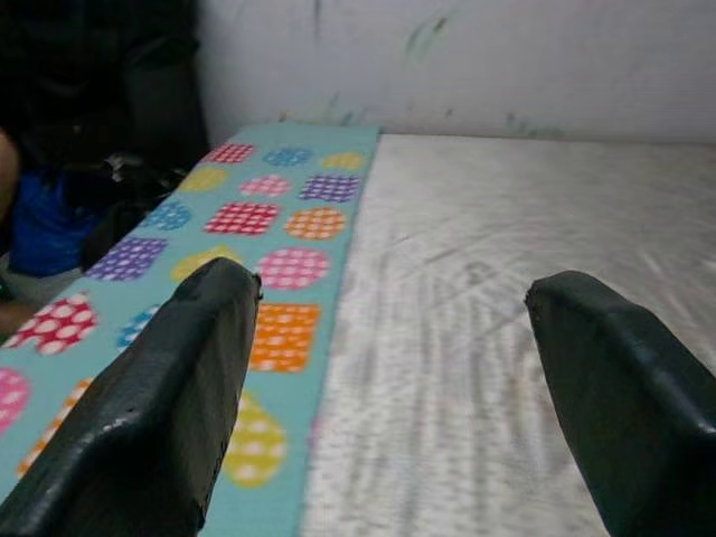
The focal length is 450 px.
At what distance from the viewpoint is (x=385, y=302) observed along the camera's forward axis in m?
0.73

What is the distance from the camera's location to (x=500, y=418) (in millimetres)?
544

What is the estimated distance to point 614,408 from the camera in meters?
0.07

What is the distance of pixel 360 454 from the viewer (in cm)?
50.9

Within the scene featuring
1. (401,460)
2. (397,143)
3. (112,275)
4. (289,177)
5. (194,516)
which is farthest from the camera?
(397,143)

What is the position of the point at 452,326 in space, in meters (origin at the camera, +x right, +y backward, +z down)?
(0.143, -0.680, 0.093)

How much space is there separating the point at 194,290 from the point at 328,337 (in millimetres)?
589

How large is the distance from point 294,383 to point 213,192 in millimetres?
614

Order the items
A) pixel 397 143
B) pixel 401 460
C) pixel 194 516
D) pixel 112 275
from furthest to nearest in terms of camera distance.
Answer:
pixel 397 143, pixel 112 275, pixel 401 460, pixel 194 516

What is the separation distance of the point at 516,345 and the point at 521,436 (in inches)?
6.06

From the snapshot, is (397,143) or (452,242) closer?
(452,242)

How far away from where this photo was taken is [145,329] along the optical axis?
7.0cm

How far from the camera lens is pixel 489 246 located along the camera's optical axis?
2.838 feet

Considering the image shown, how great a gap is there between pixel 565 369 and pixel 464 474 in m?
0.45

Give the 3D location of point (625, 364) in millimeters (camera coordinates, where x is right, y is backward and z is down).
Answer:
(40, -68, 15)

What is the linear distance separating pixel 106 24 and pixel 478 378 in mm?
1064

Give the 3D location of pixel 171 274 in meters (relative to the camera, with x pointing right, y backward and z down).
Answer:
(-0.321, -0.795, 0.019)

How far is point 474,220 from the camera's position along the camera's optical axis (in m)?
0.95

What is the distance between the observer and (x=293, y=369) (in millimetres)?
610

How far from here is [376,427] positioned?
1.763ft

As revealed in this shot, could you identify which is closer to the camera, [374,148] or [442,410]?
[442,410]

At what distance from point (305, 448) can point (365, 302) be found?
0.27 meters
